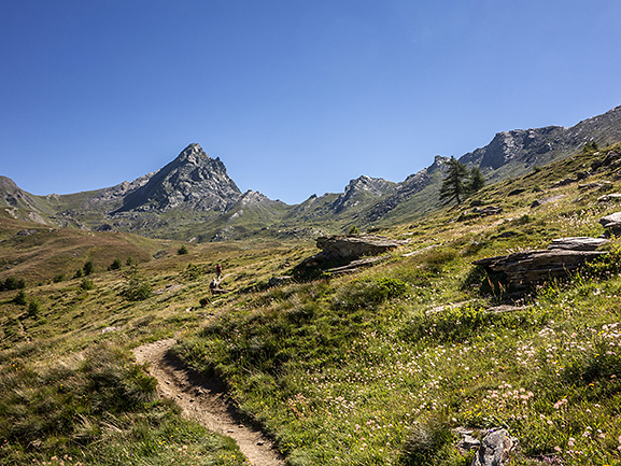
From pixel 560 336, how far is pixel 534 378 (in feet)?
5.57

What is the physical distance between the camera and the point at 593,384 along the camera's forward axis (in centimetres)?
481

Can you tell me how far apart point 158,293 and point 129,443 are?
4375 centimetres

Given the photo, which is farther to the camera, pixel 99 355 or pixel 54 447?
pixel 99 355

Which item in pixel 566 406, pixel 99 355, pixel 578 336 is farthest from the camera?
pixel 99 355

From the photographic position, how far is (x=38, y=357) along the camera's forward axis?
17.4 m

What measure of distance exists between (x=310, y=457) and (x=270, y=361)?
4.21 metres

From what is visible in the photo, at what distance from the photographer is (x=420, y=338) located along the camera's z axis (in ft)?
30.8

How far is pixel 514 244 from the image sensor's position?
14898 mm

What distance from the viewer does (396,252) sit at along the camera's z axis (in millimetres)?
22162

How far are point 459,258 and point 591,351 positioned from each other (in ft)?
34.4

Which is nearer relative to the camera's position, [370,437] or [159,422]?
[370,437]

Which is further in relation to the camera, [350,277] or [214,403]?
[350,277]

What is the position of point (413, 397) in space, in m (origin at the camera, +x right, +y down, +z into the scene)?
(2.54, 4.06, 6.79)

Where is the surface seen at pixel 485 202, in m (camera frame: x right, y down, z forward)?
(36.03, -6.08, 56.81)

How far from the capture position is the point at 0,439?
8.16 m

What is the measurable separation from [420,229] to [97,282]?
7751 cm

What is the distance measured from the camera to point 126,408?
8881mm

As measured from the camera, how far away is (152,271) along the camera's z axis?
75.9m

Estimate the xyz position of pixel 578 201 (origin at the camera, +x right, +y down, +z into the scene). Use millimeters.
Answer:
(22196, -2541, 22866)

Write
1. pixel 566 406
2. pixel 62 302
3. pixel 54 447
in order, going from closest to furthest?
pixel 566 406
pixel 54 447
pixel 62 302

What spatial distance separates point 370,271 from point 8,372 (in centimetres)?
1757

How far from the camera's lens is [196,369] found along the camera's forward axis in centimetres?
1124
